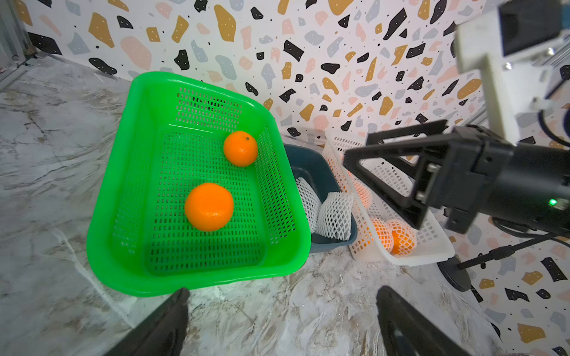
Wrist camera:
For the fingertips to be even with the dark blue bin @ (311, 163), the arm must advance 42.5cm.
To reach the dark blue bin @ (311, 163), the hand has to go right.
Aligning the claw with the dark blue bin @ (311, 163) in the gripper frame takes 7.8cm to the right and 9.9cm down.
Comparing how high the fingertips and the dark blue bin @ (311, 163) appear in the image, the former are lower.
